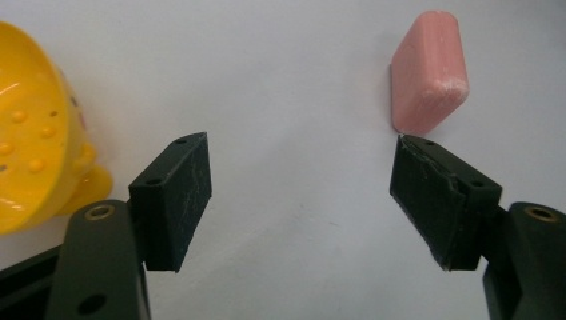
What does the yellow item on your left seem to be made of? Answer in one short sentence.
It seems to be made of shiny plastic.
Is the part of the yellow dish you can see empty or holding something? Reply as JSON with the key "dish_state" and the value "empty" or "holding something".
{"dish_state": "empty"}
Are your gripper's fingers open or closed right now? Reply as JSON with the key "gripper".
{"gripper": "open"}
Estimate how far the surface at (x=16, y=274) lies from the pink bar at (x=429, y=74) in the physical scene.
Around 20.5 centimeters.
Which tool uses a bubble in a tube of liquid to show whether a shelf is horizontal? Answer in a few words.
A spirit level
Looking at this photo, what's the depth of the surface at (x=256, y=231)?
Around 17.7 centimeters.
